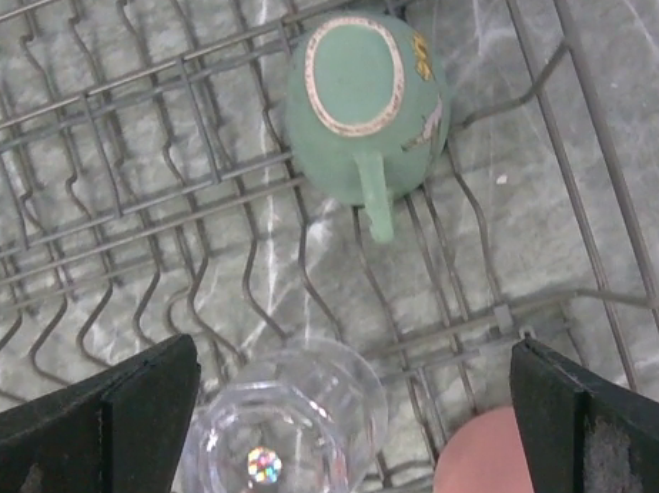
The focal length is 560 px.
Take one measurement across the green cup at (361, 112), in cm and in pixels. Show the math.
Actual span: about 8.6 cm
Opposite edges: (318, 188), (410, 28)
Span in the image = sqrt((410 - 318)^2 + (188 - 28)^2) = 185 px
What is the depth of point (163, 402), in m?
0.121
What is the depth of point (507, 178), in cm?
29.8
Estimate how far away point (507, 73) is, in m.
0.296
